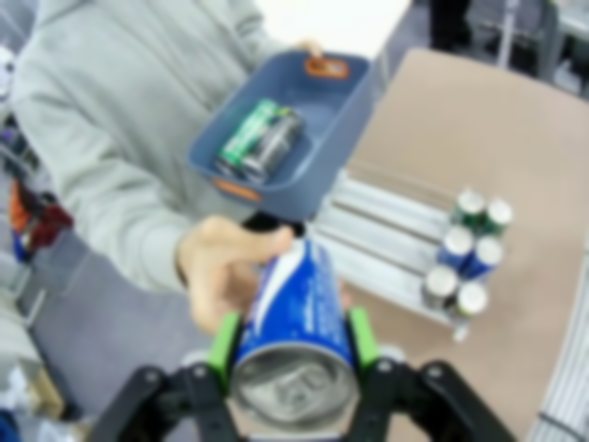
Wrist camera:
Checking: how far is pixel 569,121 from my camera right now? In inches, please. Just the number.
25.3
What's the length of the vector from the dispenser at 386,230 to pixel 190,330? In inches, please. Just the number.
53.7
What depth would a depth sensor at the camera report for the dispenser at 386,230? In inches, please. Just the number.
25.9
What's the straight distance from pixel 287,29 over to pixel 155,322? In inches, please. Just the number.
64.3
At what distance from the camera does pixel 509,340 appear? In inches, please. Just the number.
19.7
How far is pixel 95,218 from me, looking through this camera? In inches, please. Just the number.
14.7
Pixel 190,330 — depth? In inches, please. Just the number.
64.9
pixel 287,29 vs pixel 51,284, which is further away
pixel 51,284
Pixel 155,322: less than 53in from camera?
no
